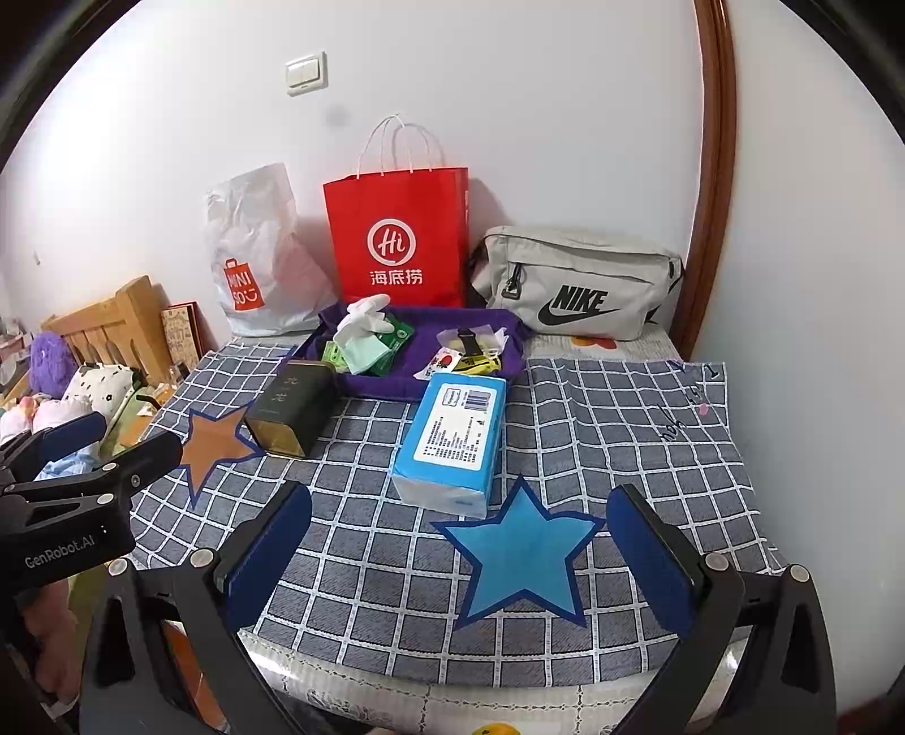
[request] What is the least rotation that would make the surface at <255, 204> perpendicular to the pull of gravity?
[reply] 85°
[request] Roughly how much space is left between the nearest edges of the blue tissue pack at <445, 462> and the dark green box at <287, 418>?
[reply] 0.127 metres
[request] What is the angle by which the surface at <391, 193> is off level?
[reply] 87°
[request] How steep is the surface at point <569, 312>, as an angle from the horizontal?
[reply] 85°
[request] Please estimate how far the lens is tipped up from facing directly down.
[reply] 54°
